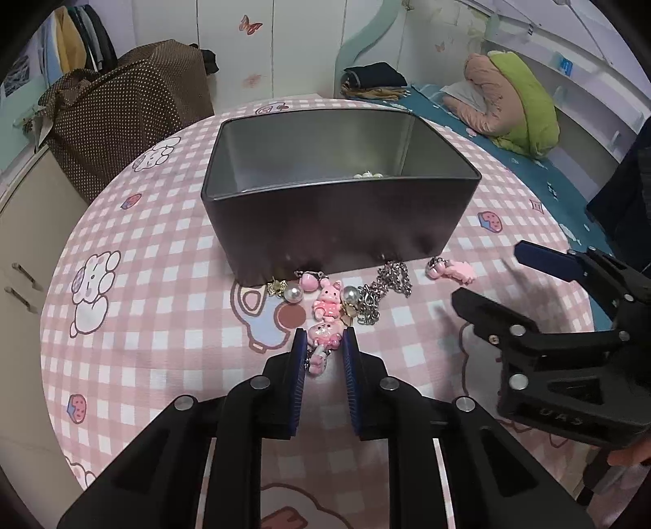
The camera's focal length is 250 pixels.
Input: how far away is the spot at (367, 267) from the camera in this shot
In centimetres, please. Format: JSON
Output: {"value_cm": 16.0}
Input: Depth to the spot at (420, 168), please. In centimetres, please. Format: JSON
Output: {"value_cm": 17.4}
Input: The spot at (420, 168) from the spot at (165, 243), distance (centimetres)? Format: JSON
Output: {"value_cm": 20.6}
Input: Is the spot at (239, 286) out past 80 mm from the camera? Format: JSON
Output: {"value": true}
